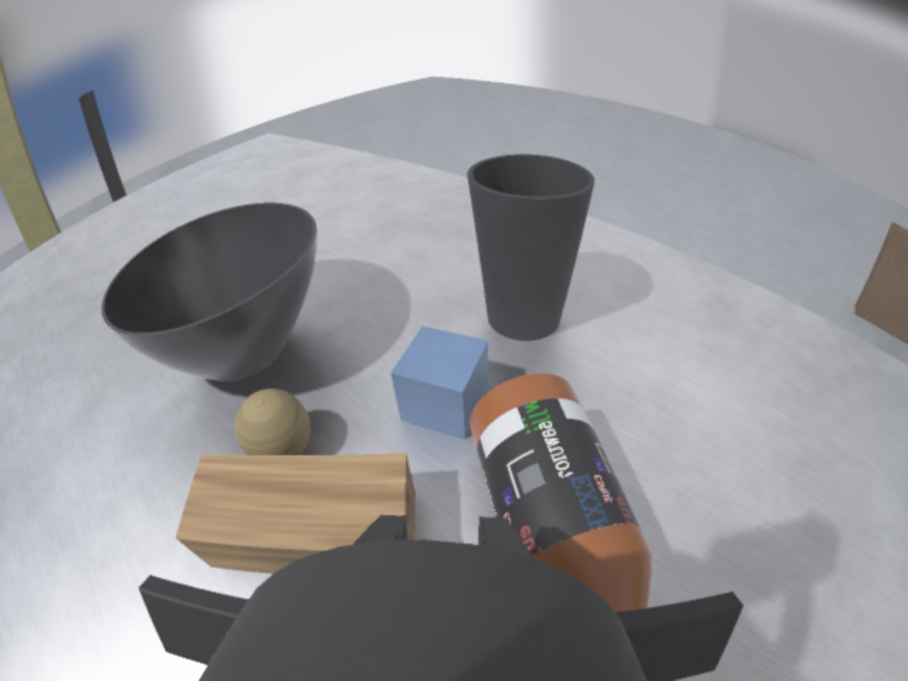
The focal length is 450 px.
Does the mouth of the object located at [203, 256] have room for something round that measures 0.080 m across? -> yes
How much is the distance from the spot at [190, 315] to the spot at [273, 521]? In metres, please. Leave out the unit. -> 0.199
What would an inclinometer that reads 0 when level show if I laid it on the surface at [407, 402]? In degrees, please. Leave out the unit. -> 90
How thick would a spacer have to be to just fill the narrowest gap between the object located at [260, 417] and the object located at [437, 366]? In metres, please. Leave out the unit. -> 0.046
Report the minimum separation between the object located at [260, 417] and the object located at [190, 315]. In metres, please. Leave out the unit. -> 0.026
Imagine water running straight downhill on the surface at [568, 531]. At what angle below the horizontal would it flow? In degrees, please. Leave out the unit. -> 17
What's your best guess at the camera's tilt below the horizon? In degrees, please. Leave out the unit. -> 42
